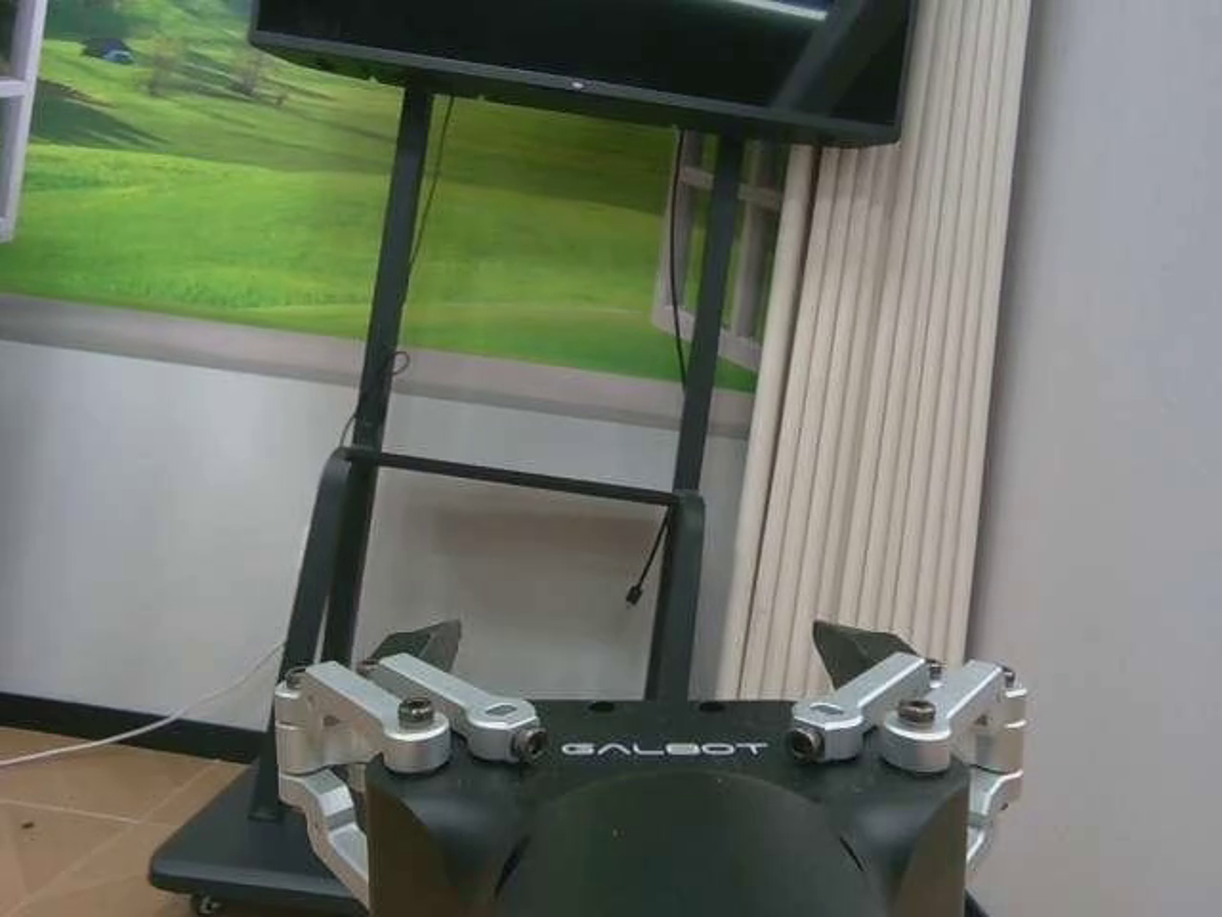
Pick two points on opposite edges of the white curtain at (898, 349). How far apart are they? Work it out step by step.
True size ≈ 32.1 cm
Opposite edges: (794, 337), (991, 361)
Size in the image = √((991 - 794)² + (361 - 337)²) = 198 px
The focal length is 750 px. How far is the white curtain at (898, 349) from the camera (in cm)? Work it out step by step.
Distance from the camera = focal length × true size / size in the image = 750 × 32.1 / 198 = 121.6 cm
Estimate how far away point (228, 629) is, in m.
1.331
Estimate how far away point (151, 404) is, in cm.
133.6
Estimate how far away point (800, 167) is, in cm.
119.5
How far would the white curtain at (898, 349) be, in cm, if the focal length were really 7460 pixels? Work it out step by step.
Distance from the camera = focal length × true size / size in the image = 7460 × 32.1 / 198 = 1209.4 cm
